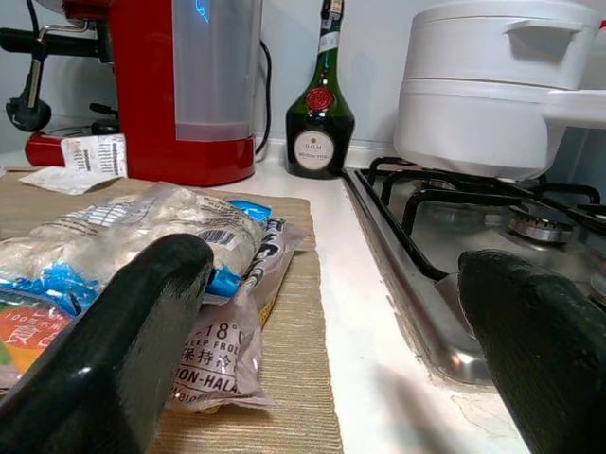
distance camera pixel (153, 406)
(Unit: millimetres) Looks like 70 millimetres.
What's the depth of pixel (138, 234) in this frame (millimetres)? Depth: 154 millimetres.
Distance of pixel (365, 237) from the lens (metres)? The camera is 0.322 metres from pixel (365, 237).
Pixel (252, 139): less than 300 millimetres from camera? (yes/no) no
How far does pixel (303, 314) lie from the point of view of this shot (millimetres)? I'd estimate 192 millimetres.
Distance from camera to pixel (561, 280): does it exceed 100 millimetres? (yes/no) no
